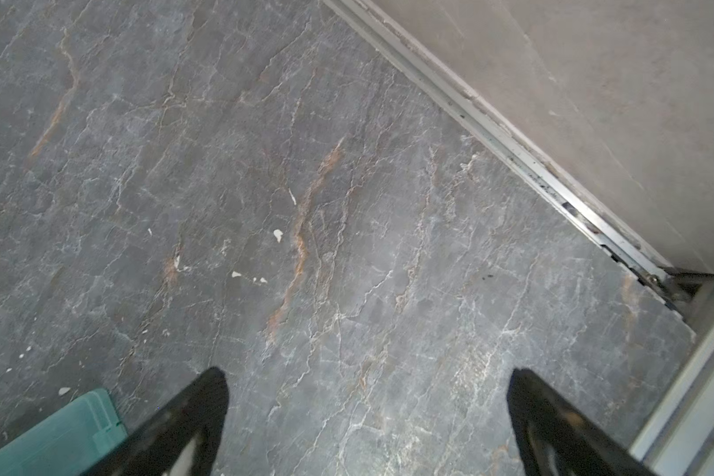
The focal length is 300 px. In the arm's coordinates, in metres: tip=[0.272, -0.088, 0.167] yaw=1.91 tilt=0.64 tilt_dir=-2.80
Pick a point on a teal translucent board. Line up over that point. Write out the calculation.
Teal translucent board: pixel (58, 449)
Spot straight below the gripper: (376, 311)
Error right in the picture: about -0.253 m
Error up in the picture: about -0.100 m
Picture right, in the arm's axes = (cos(yaw), sin(yaw)) = (cos(1.91), sin(1.91)) = (-0.333, 0.943)
Picture up, in the arm's axes = (-sin(yaw), cos(yaw)) = (-0.943, -0.333)
Move = error right * picture right + error up * picture up = -0.253 * (-0.333, 0.943) + (-0.100) * (-0.943, -0.333) = (0.179, -0.205) m
Target = tip + move = (0.272, -0.088) + (0.179, -0.205) = (0.451, -0.293) m
Distance to move = sqrt(0.179^2 + (-0.205)^2) = 0.272 m
Lined up to begin with (within 0.02 m)? 0.272 >= 0.02, so no
